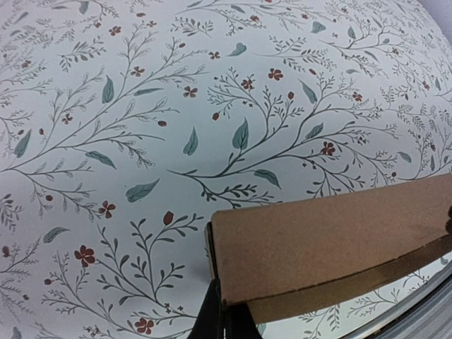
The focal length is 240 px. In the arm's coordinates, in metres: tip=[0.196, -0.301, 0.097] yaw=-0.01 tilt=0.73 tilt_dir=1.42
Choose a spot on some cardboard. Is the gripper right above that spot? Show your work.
Cardboard: at (292, 259)
Spot straight below the gripper: (209, 264)
Offset right in the image ≈ 0.022 m
Offset up in the image ≈ 0.015 m
Image right, in the arm's axes = (cos(yaw), sin(yaw)) = (cos(-0.01), sin(-0.01)) = (1.000, -0.010)
Image up, in the arm's axes = (-sin(yaw), cos(yaw)) = (0.010, 1.000)
Move = offset right × image right + offset up × image up = 0.022 × (1.000, -0.010) + 0.015 × (0.010, 1.000) = (0.022, 0.015) m
Target = tip + move = (0.196, -0.301) + (0.022, 0.015) = (0.218, -0.286) m
Distance to move = √(0.022² + 0.015²) = 0.027 m
Lined up (within 0.02 m)? 0.027 ≥ 0.02, so no
